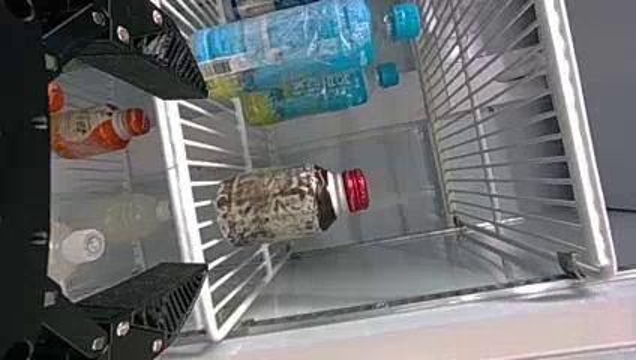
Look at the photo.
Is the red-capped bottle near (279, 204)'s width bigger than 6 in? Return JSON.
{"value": false}
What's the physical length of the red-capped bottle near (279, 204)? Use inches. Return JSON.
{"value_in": 5.0}
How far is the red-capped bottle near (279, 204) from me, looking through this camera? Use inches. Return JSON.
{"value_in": 10.7}
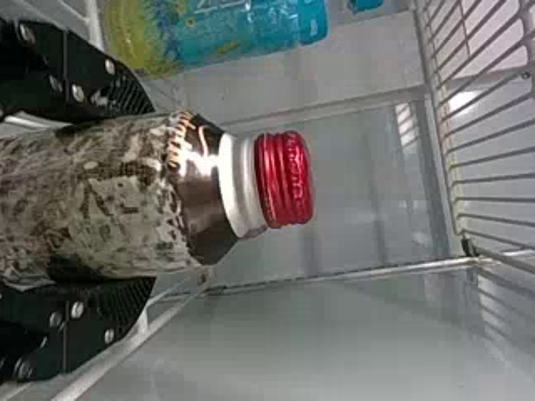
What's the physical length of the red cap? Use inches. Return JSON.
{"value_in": 1.4}
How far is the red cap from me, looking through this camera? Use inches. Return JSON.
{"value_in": 5.4}
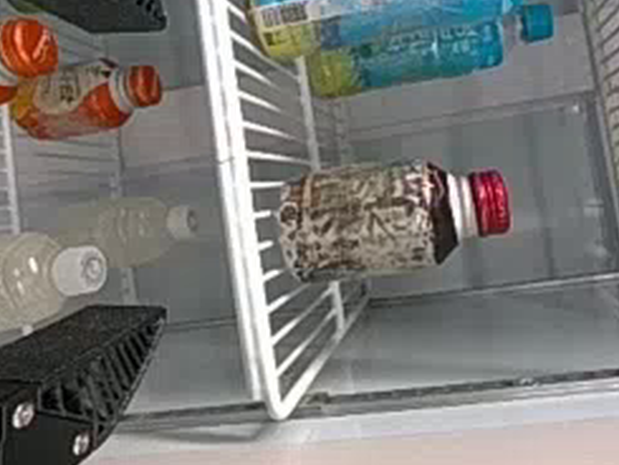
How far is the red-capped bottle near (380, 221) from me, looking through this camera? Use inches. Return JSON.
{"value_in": 12.0}
